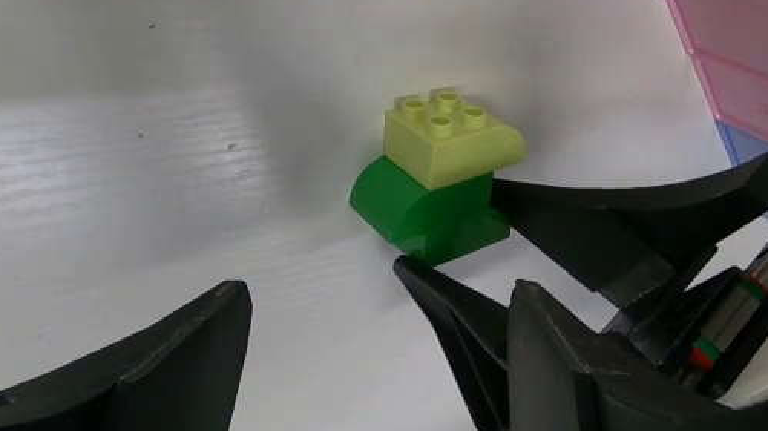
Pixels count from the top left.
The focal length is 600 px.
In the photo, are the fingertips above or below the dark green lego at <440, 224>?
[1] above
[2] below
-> 2
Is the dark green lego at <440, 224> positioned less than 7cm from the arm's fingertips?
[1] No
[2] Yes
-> 1
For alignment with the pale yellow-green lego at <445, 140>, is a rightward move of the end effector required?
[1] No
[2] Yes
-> 2
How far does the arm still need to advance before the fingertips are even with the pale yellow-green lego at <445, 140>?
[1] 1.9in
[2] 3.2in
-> 2
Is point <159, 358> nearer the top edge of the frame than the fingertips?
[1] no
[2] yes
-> 1
